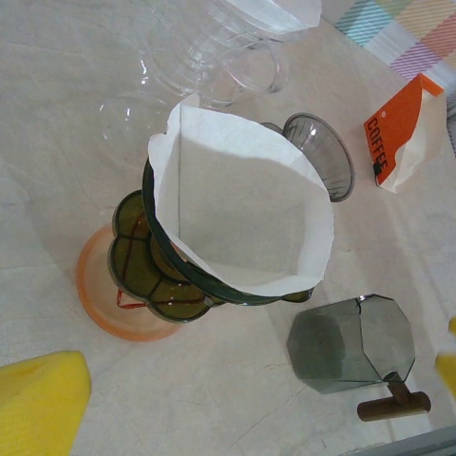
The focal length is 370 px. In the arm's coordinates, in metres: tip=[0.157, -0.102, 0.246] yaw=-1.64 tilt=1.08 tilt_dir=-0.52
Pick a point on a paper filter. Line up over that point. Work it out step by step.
Paper filter: pixel (249, 214)
Where the gripper would land: (61, 401)
Gap right in the picture ≈ 0.054 m
Gap up in the picture ≈ 0.102 m
Picture right, in the arm's axes = (cos(yaw), sin(yaw)) = (cos(-1.64), sin(-1.64)) = (-0.069, -0.998)
Picture up, in the arm's axes = (-sin(yaw), cos(yaw)) = (0.998, -0.069)
Move = gap right × picture right + gap up × picture up = 0.054 × (-0.069, -0.998) + 0.102 × (0.998, -0.069) = (0.098, -0.061) m
Goal = tip + move = (0.157, -0.102) + (0.098, -0.061) = (0.255, -0.163) m
Distance to move = √(0.098² + (-0.061)²) = 0.115 m
Lined up before the move (within 0.02 m)? 0.115 ≥ 0.02, so no
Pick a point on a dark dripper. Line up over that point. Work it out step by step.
Dark dripper: pixel (159, 275)
Where the gripper would land: (61, 401)
Gap right in the picture ≈ 0.021 m
Gap up in the picture ≈ 0.069 m
Picture right, in the arm's axes = (cos(yaw), sin(yaw)) = (cos(-1.64), sin(-1.64)) = (-0.069, -0.998)
Picture up, in the arm's axes = (-sin(yaw), cos(yaw)) = (0.998, -0.069)
Move = gap right × picture right + gap up × picture up = 0.021 × (-0.069, -0.998) + 0.069 × (0.998, -0.069) = (0.067, -0.026) m
Goal = tip + move = (0.157, -0.102) + (0.067, -0.026) = (0.224, -0.128) m
Distance to move = √(0.067² + (-0.026)²) = 0.072 m
Lined up before the move (within 0.02 m)? 0.072 ≥ 0.02, so no
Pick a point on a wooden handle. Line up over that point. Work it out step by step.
Wooden handle: pixel (393, 407)
Where the gripper would land: (61, 401)
Gap right in the picture ≈ 0.287 m
Gap up in the picture ≈ -0.003 m
Picture right, in the arm's axes = (cos(yaw), sin(yaw)) = (cos(-1.64), sin(-1.64)) = (-0.069, -0.998)
Picture up, in the arm's axes = (-sin(yaw), cos(yaw)) = (0.998, -0.069)
Move = gap right × picture right + gap up × picture up = 0.287 × (-0.069, -0.998) + (-0.003) × (0.998, -0.069) = (-0.023, -0.286) m
Goal = tip + move = (0.157, -0.102) + (-0.023, -0.286) = (0.134, -0.388) m
Distance to move = √((-0.023)² + (-0.286)²) = 0.287 m
Lined up before the move (within 0.02 m)? 0.287 ≥ 0.02, so no
